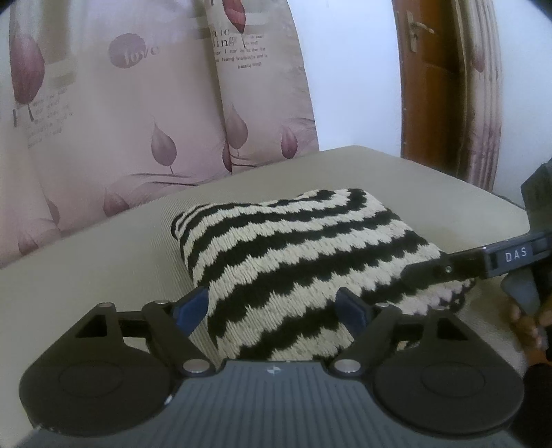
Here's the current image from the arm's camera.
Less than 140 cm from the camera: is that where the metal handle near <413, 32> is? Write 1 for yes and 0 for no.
1

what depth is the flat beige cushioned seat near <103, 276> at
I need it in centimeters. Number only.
31.2

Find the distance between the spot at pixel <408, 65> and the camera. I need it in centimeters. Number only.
66.5

